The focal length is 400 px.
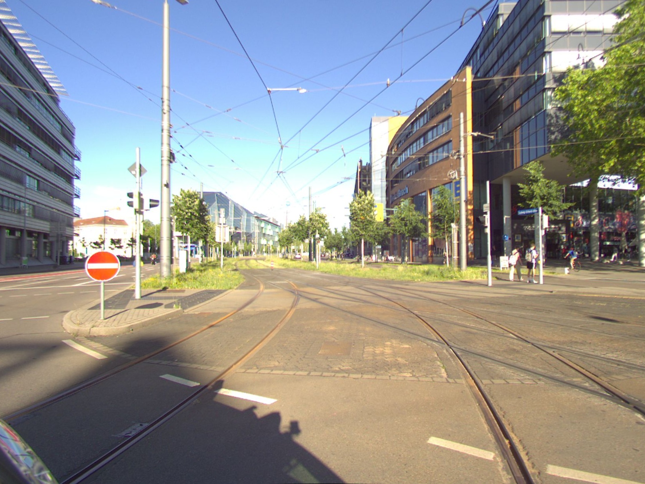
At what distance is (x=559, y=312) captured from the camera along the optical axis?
8.73 metres

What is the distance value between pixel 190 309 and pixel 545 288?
38.2 feet

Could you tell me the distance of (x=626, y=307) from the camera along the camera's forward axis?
9.10 meters

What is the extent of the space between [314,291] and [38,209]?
168 ft

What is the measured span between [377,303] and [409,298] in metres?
1.40

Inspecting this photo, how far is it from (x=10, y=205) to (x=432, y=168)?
165ft

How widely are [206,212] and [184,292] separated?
16.5 m

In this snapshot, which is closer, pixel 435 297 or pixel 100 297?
pixel 435 297

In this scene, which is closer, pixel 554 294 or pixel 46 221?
pixel 554 294

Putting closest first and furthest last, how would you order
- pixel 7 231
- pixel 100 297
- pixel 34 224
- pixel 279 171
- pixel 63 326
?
pixel 63 326, pixel 100 297, pixel 279 171, pixel 7 231, pixel 34 224

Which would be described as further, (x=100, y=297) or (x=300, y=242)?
(x=300, y=242)

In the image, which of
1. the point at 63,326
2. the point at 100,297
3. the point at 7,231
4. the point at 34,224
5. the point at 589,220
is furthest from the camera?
the point at 34,224

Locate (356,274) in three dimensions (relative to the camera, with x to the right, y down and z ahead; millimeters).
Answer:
(2148, 1970, 25345)

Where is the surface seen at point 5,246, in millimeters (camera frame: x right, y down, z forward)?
(-34273, 436, 43803)

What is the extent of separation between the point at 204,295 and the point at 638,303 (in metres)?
12.0

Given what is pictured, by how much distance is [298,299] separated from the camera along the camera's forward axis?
490 inches

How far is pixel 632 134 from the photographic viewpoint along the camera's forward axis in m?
26.7

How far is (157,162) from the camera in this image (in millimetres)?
19286

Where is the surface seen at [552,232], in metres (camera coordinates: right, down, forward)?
(27.36, -1.12, 47.43)

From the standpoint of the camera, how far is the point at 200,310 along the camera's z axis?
10329 mm

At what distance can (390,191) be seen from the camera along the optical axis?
260ft

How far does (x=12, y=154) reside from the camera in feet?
143

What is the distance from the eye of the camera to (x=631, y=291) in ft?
39.4
